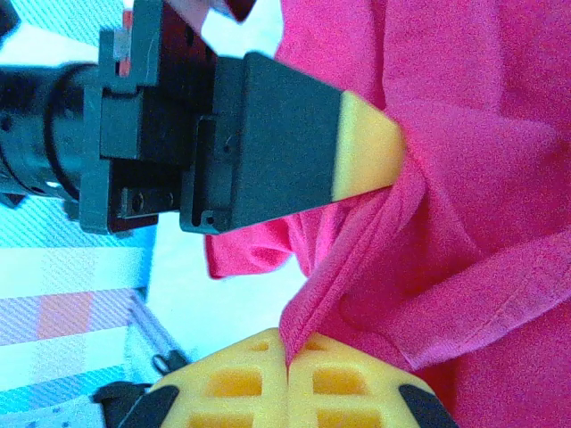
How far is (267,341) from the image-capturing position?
0.271ft

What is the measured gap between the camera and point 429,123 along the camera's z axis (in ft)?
0.423

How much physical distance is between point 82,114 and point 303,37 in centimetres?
25.4

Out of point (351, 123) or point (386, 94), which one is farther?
point (386, 94)

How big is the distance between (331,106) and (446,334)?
84 mm

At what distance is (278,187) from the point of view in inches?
4.53

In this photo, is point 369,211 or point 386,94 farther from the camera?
point 386,94

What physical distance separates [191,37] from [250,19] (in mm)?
382

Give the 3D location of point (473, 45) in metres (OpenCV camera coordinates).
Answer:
(0.116, -0.103, 0.209)

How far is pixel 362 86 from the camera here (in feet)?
0.876

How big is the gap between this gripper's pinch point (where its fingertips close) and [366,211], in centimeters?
5.0

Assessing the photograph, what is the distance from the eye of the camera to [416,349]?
0.117 metres

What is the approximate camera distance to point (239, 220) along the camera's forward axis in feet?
0.387

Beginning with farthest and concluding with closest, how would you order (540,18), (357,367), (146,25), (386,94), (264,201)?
(386,94) → (540,18) → (264,201) → (146,25) → (357,367)

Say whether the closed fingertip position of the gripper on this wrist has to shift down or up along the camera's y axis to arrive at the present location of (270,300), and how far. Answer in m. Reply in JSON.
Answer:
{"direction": "down", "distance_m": 0.058}

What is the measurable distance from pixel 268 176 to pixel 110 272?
66.5cm

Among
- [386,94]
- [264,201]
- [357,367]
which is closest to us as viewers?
[357,367]

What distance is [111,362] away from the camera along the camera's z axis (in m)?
0.723

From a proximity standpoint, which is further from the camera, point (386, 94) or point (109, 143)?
point (386, 94)

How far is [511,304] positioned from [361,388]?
7.2cm

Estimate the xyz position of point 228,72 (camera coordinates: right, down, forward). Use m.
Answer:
(-0.018, -0.049, 0.119)

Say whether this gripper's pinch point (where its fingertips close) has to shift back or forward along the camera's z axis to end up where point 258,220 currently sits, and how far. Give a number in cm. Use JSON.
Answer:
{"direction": "forward", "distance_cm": 2.4}

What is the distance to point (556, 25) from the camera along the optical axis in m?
0.188

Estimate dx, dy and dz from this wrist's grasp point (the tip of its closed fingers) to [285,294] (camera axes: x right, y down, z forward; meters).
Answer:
(0.002, 0.048, 0.274)

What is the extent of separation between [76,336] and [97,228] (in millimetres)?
696

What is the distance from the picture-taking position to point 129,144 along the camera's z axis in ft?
0.316

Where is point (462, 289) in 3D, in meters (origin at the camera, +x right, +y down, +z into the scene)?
(0.062, 0.025, 0.119)
